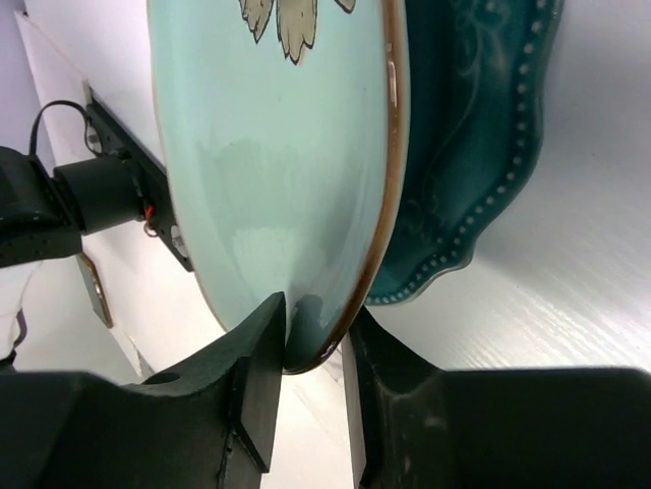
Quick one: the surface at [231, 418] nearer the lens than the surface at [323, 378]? yes
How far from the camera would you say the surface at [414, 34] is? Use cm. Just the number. 12.1
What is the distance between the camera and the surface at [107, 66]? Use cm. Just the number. 33.9
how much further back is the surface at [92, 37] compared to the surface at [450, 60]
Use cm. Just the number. 22.6
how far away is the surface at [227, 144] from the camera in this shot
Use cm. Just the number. 18.8
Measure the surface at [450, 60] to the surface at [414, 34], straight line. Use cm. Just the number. 1.6
